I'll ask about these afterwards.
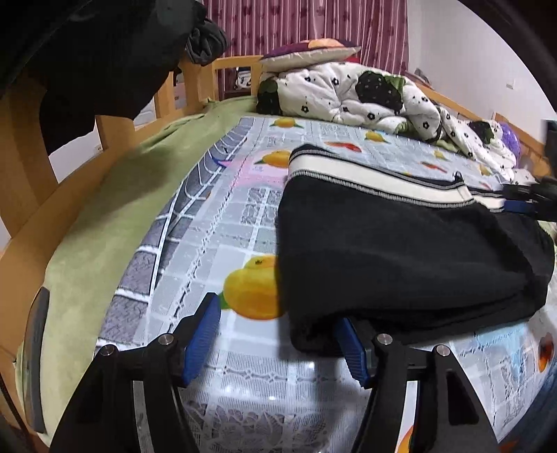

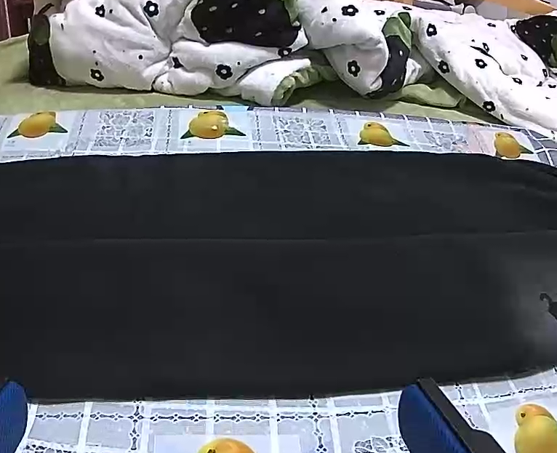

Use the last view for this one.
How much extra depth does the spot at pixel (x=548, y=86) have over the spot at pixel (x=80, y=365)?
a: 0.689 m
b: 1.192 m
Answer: a
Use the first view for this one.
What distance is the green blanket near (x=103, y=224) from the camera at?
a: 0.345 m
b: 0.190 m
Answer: b
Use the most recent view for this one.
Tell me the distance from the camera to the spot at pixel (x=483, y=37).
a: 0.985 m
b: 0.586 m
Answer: a
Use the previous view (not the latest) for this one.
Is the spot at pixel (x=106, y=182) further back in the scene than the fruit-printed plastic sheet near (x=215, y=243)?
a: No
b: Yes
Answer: b
